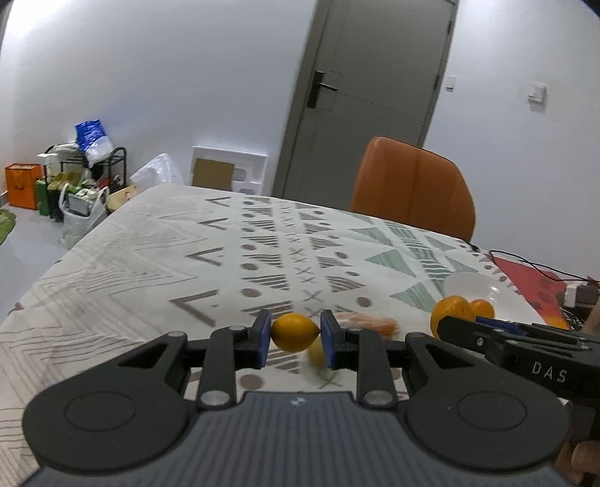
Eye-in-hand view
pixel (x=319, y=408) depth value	5.5 centimetres
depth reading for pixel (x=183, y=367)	8.1 centimetres
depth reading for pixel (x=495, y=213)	101.0 centimetres
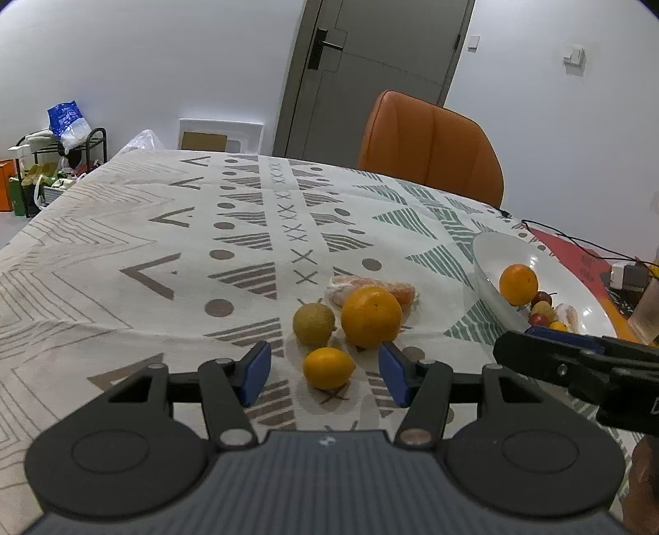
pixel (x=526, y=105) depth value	92.2 centimetres
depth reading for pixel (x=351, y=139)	159.3 centimetres
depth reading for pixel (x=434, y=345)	20.7 centimetres
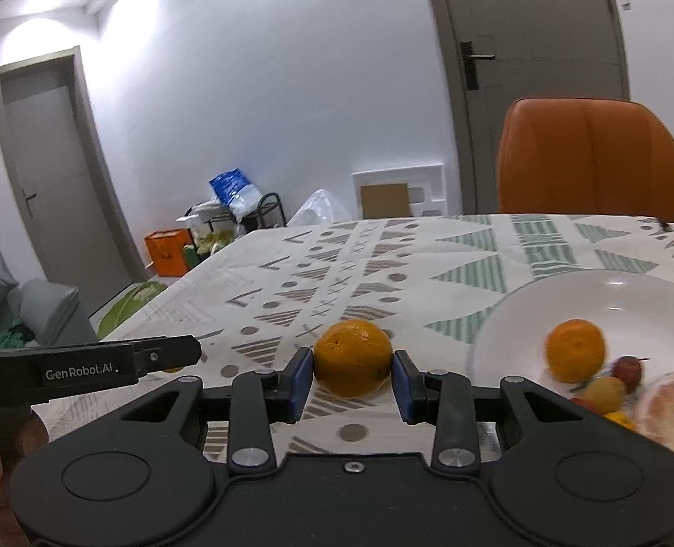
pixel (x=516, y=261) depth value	33.3 centimetres
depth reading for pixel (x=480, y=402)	8.5 centimetres
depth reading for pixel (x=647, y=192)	50.6 centimetres
